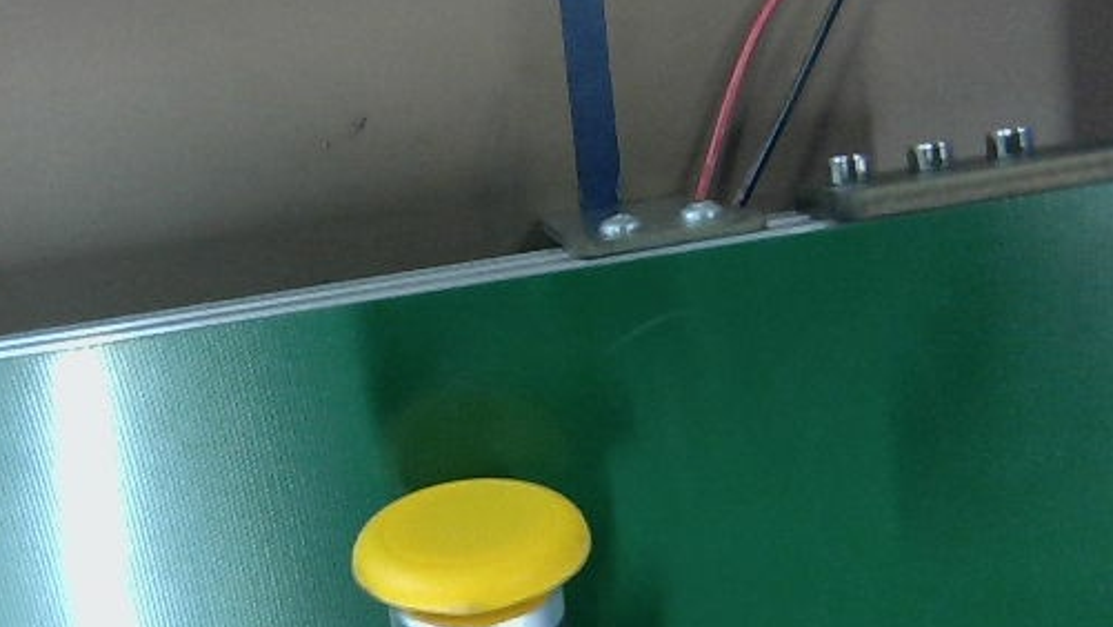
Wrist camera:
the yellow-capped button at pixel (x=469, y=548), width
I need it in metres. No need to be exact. 0.04 metres
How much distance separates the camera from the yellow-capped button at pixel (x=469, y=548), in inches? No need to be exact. 7 inches
